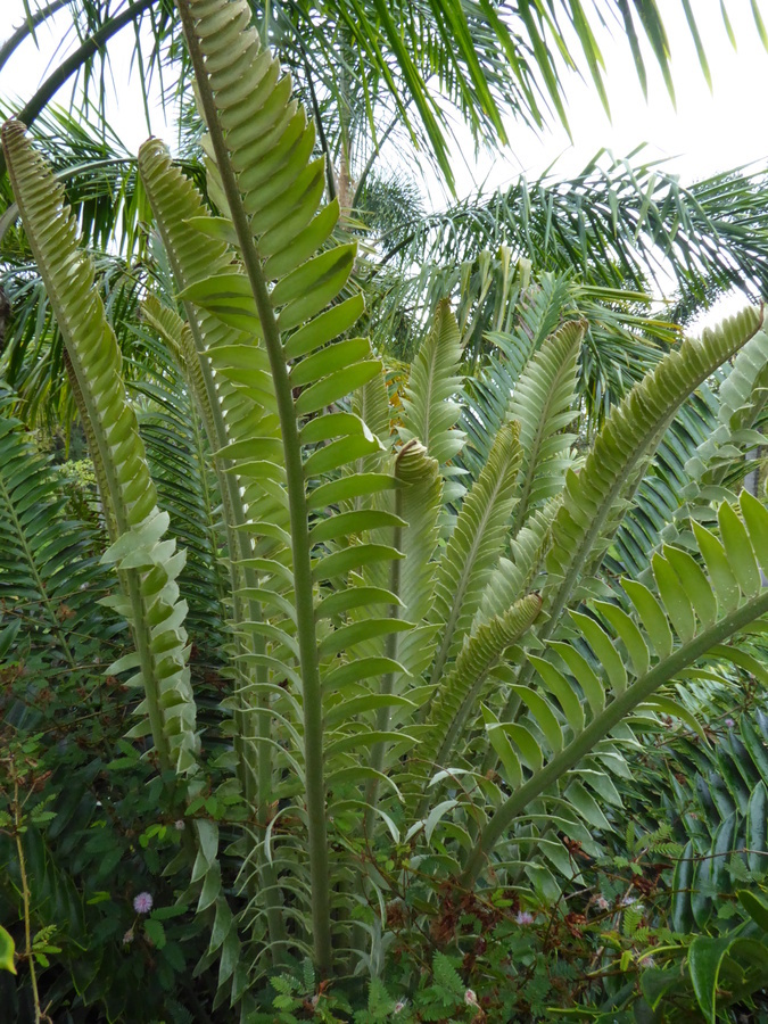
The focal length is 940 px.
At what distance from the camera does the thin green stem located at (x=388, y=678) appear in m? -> Estimated at 1.62 metres.
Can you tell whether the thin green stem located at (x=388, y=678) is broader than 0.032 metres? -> No.
